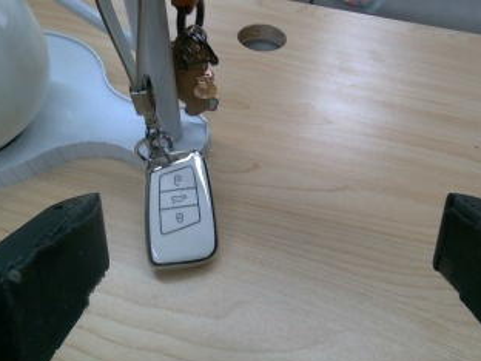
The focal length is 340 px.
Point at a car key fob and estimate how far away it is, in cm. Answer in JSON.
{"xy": [181, 219], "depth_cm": 18.6}
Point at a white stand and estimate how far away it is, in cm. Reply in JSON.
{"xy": [88, 125], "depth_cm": 23.8}
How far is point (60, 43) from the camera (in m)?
0.295
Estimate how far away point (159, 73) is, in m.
0.188
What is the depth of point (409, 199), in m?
0.229
